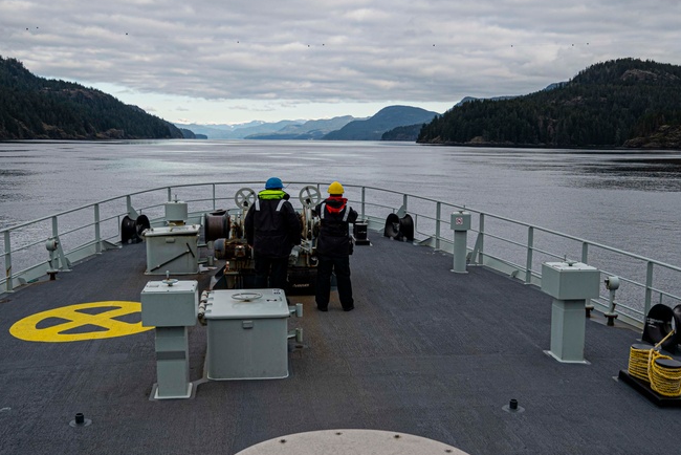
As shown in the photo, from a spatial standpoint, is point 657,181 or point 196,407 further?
point 657,181

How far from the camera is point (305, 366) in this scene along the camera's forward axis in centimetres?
752

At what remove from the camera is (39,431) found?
5833 mm

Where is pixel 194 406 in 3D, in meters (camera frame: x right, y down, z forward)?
(-1.27, 1.55, 6.37)

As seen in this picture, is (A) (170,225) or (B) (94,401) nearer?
(B) (94,401)

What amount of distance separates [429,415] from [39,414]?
329 centimetres

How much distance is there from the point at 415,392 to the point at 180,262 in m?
6.82

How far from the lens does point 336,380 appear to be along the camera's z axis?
7113 mm

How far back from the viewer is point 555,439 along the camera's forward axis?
5705mm

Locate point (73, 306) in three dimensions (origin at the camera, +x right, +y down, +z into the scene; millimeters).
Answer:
(-3761, 1118, 10396)

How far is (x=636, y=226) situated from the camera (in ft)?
133

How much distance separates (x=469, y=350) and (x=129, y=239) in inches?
403

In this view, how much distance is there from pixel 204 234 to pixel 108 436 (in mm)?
6501

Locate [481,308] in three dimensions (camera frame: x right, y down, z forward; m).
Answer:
(1.94, 1.12, 10.21)

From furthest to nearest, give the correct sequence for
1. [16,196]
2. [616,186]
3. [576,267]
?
[616,186], [16,196], [576,267]

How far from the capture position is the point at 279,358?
280 inches

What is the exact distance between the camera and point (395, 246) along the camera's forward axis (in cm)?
1571

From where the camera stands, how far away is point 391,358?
25.9 ft

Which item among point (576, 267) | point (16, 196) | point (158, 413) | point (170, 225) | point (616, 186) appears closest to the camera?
point (158, 413)

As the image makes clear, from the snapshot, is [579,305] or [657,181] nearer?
[579,305]

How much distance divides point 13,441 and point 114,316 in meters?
4.24

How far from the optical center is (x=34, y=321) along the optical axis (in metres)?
9.49

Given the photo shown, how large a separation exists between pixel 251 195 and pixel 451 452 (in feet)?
27.7
